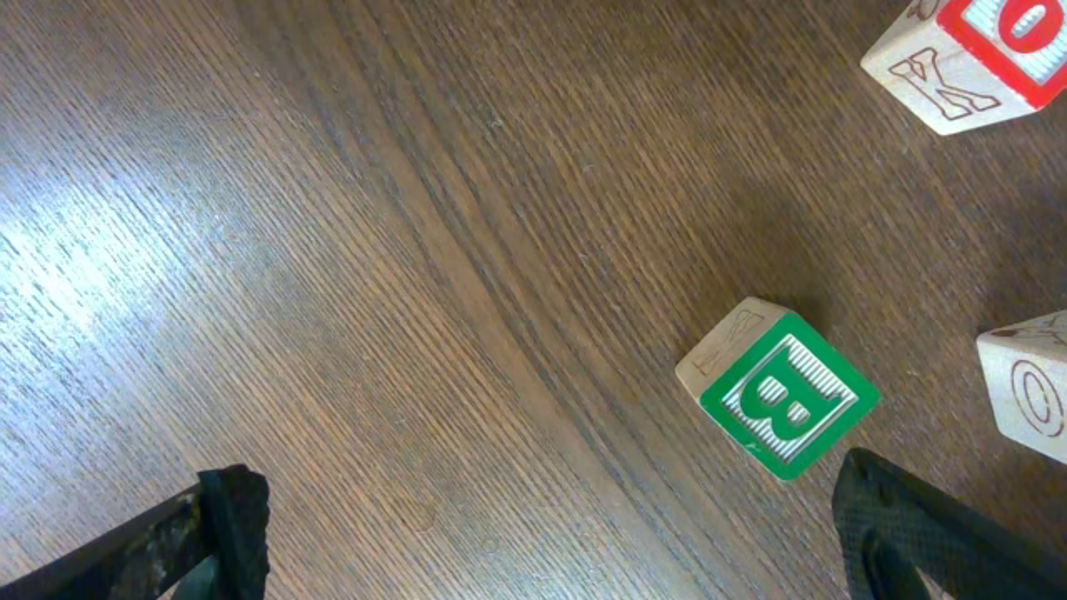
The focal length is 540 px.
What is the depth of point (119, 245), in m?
0.20
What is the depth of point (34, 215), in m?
0.20
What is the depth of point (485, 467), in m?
0.20
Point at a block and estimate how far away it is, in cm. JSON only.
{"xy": [969, 57], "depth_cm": 14.5}
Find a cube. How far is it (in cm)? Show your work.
Location: (772, 382)
Edges: (716, 325), (834, 443)
Span in pixels = √((834 − 716)² + (443 − 325)²) = 167 px
Actual span ≈ 5.0 cm
Depth = focal length × actual span / span in pixels = 540 × 5.0 / 167 = 16.2 cm
